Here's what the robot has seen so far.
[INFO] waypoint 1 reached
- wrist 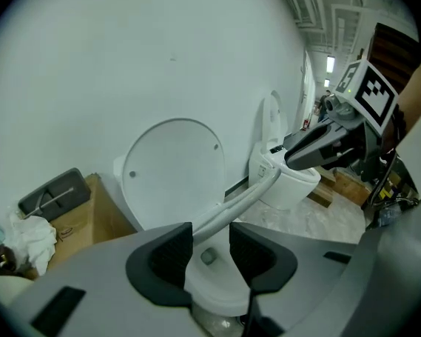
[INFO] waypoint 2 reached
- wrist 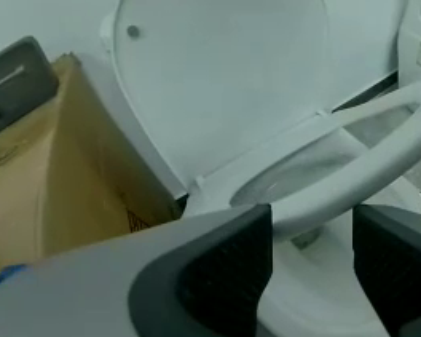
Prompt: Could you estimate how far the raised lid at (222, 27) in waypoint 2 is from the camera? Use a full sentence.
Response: The scene depth at the raised lid at (222, 27) in waypoint 2 is 33 centimetres.

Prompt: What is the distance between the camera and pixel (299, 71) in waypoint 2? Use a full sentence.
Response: The distance from the camera to pixel (299, 71) in waypoint 2 is 41 centimetres.

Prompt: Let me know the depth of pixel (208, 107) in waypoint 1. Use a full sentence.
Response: Looking through the camera, pixel (208, 107) in waypoint 1 is about 58 centimetres away.

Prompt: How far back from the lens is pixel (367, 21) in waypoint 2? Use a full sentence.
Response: The distance from the camera to pixel (367, 21) in waypoint 2 comes out to 65 centimetres.

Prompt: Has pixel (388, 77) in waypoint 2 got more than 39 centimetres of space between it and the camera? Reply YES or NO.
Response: YES

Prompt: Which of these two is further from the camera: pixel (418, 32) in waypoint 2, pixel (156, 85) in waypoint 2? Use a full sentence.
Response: Between pixel (156, 85) in waypoint 2 and pixel (418, 32) in waypoint 2, the one that lies farther from the camera is pixel (418, 32) in waypoint 2.

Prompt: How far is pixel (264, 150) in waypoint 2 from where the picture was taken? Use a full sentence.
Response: The range from the camera to pixel (264, 150) in waypoint 2 is 49 centimetres.

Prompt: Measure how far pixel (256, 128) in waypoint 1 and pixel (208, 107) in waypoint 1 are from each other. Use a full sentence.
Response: Pixel (256, 128) in waypoint 1 and pixel (208, 107) in waypoint 1 sit about 64 centimetres from each other.

